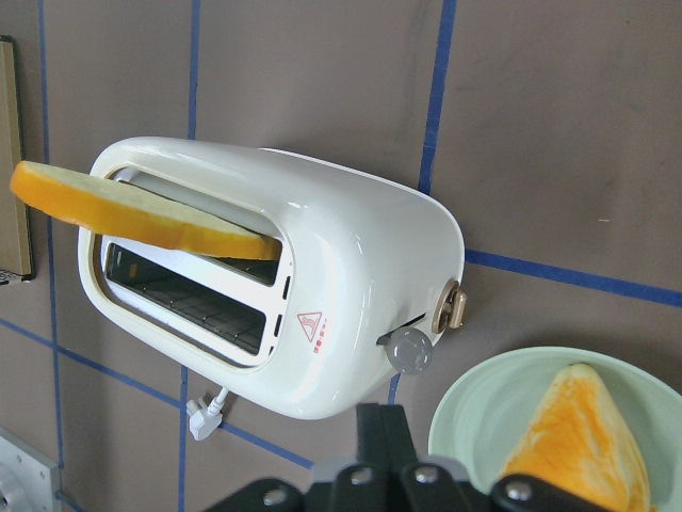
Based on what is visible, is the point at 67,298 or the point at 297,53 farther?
the point at 67,298

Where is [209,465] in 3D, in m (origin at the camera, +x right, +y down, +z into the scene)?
(-0.151, 0.237, 0.560)

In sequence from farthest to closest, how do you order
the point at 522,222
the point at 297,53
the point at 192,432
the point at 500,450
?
1. the point at 192,432
2. the point at 297,53
3. the point at 500,450
4. the point at 522,222

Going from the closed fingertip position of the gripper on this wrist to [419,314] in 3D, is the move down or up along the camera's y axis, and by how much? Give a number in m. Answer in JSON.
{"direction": "up", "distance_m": 0.023}

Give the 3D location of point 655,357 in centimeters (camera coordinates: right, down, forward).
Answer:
(20.7, 6.7, 32.6)

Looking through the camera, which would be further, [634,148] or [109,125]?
[109,125]

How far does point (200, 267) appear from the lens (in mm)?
292

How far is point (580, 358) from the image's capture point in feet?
1.100

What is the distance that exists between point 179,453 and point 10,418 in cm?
37.8

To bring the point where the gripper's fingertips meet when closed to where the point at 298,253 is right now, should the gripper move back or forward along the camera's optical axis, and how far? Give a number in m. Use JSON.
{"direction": "forward", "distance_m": 0.091}

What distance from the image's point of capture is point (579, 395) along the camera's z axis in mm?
323

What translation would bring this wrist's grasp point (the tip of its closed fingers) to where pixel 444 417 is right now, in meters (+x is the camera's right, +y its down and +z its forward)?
(0.068, 0.069, 0.228)

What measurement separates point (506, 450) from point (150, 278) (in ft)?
0.983

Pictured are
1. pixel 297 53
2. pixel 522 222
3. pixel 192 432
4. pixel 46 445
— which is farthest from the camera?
pixel 46 445

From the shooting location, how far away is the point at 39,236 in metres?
0.648

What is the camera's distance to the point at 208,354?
290 millimetres

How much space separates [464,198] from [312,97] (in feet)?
0.508

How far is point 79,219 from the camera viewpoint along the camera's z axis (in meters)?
0.212

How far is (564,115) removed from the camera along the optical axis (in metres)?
0.330

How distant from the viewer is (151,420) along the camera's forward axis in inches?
23.54

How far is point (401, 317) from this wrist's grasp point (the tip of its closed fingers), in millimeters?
112

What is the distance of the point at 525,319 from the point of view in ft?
1.192

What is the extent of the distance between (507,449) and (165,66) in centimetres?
46.8

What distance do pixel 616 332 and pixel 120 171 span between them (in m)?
0.343

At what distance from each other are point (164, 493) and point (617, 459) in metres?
0.518

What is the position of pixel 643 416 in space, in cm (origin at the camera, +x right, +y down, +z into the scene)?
(20.2, 10.8, 33.2)

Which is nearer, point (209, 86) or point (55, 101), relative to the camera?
point (209, 86)
